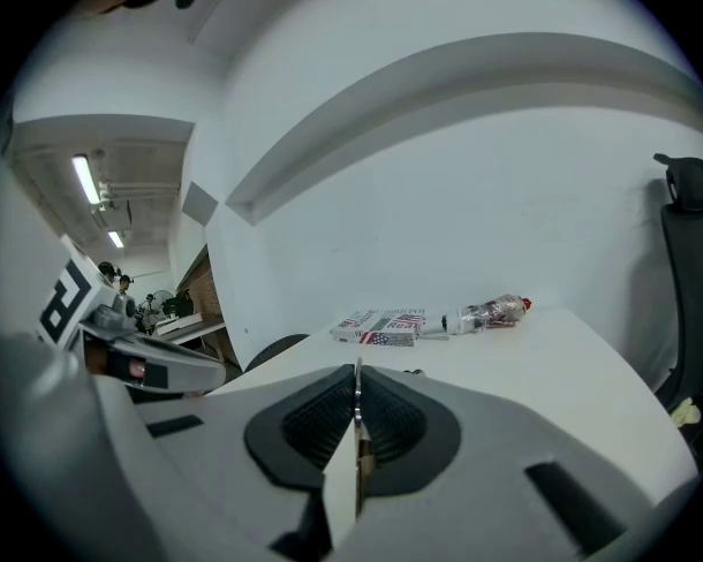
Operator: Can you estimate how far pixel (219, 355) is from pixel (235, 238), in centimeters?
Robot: 221.4 cm
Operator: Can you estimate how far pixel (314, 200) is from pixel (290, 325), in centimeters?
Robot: 65.6 cm
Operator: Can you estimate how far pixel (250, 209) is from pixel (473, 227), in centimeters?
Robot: 112.7 cm
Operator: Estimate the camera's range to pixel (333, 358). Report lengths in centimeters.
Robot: 42.2 cm
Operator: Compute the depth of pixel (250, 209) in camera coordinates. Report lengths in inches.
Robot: 37.0 in
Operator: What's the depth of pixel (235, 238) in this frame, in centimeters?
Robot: 87.0 cm
